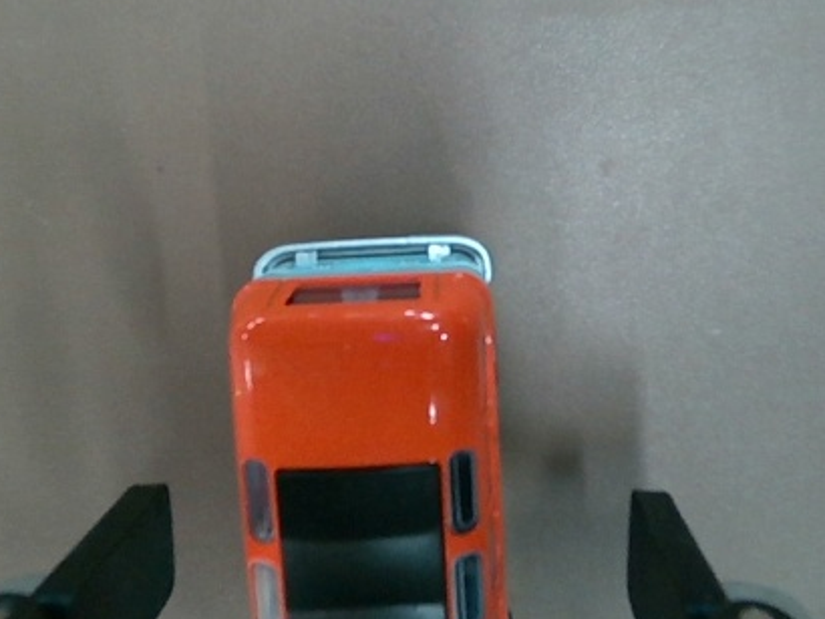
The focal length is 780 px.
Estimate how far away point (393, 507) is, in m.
0.124
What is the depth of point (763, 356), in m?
0.179
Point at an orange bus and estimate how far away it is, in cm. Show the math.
Position in the image: (363, 340)
Edges: (240, 484), (499, 469)
Apparent size = √((499 − 240)² + (484 − 469)²) = 259 px
Actual size ≈ 4.3 cm
Distance = focal length × actual size / apparent size = 780 × 4.3 / 259 = 12.9 cm
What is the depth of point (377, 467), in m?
0.124
